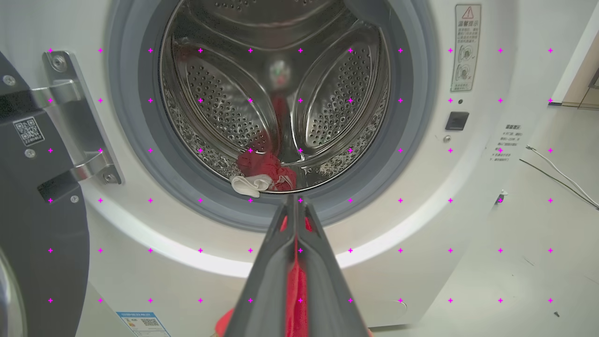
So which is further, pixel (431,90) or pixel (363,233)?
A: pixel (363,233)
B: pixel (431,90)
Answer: A
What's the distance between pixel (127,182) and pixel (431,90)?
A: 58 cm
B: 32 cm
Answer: B
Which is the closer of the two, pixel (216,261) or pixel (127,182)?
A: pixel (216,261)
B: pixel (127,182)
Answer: B
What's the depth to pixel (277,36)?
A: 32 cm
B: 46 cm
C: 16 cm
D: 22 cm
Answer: B
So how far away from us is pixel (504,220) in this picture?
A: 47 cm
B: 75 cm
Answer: B
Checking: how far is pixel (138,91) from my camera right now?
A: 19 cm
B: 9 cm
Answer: A
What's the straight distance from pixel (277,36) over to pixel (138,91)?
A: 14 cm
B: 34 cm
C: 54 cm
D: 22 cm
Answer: B
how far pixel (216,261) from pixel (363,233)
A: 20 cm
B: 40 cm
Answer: A
